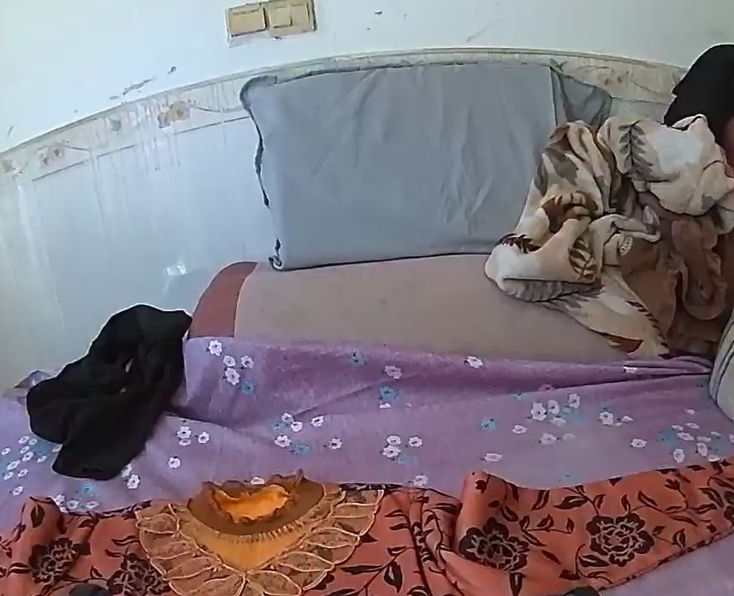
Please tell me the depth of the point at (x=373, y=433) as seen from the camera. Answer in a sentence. In this image, the depth of the point at (x=373, y=433) is roughly 698 mm.
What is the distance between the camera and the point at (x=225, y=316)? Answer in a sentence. The depth of the point at (x=225, y=316) is 829 mm.
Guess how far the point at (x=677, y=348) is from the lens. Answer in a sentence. The distance from the camera to the point at (x=677, y=348) is 752 mm.
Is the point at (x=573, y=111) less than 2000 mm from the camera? yes
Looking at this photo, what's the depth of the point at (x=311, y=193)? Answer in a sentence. The point at (x=311, y=193) has a depth from the camera of 901 mm.
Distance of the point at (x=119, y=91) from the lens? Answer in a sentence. Measured from the camera, the point at (x=119, y=91) is 976 mm away.
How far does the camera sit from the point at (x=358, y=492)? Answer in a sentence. The distance between the lens and the point at (x=358, y=492) is 553 mm.
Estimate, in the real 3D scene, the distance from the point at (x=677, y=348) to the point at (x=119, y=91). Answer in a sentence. The distance separating the point at (x=677, y=348) and the point at (x=119, y=91) is roughly 1158 mm.
